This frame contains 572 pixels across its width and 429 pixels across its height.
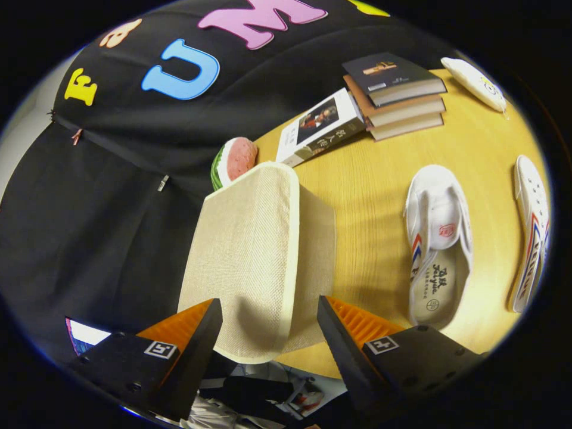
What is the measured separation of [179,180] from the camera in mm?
1072

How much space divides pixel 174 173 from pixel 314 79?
0.973m

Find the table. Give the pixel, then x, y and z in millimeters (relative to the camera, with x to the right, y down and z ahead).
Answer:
[372, 179], at (164, -77, 339)

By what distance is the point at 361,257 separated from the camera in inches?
11.45

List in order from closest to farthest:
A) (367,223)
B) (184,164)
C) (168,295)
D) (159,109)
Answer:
1. (367,223)
2. (159,109)
3. (168,295)
4. (184,164)

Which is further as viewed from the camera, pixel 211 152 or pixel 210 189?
pixel 210 189

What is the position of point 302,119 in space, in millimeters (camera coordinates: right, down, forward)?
(54, -315, 503)

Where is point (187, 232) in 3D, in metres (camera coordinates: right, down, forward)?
(-0.582, 0.116, 1.051)

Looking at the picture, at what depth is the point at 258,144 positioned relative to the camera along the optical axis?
0.762 meters

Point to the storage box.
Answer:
(256, 262)

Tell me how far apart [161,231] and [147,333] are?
1.078 m

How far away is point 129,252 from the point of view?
2.525 ft

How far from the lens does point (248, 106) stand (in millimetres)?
685

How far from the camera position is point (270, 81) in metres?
0.573

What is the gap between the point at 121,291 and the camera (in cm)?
65.0

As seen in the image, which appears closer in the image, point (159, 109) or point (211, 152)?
point (159, 109)

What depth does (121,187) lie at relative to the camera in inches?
32.23

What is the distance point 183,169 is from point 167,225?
393 millimetres

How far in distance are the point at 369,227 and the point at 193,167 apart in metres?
1.031
